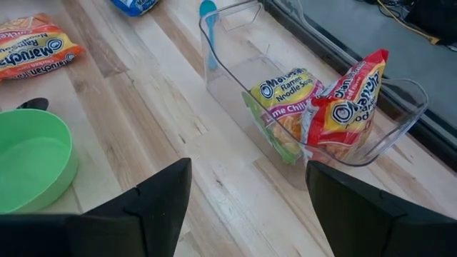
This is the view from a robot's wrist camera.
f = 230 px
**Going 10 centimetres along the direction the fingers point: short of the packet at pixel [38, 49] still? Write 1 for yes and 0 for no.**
1

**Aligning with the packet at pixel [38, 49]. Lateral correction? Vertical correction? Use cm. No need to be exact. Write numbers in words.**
twenty-nine centimetres left; five centimetres up

